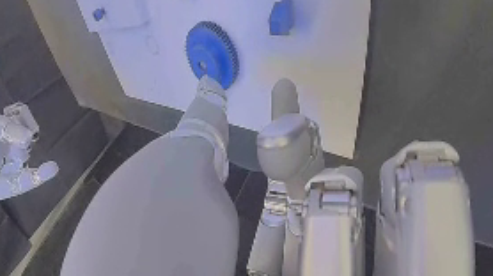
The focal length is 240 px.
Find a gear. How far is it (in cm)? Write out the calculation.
Position in the image: (211, 50)
Endpoints: (186, 40), (239, 67)
Size in pixels = √((239 - 186)² + (67 - 40)²) = 59 px
Real size ≈ 5.7 cm
Distance = focal length · real size / size in pixels = 240 · 5.7 / 59 = 23.2 cm
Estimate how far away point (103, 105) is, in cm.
52.3
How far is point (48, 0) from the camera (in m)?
0.384
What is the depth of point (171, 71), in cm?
29.5
